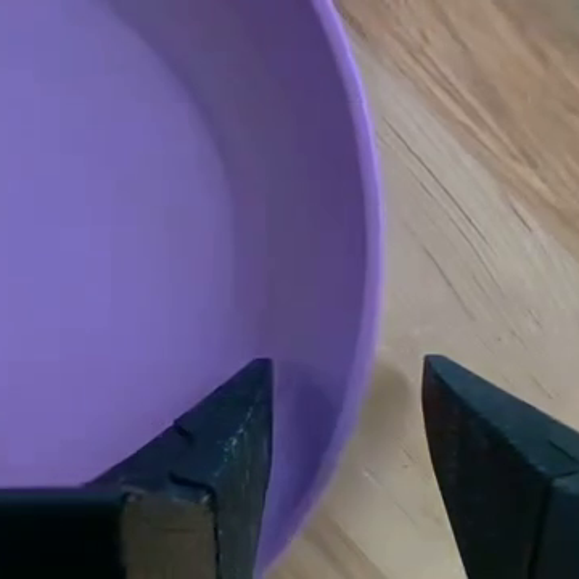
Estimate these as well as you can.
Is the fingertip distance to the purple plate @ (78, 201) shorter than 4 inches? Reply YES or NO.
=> YES
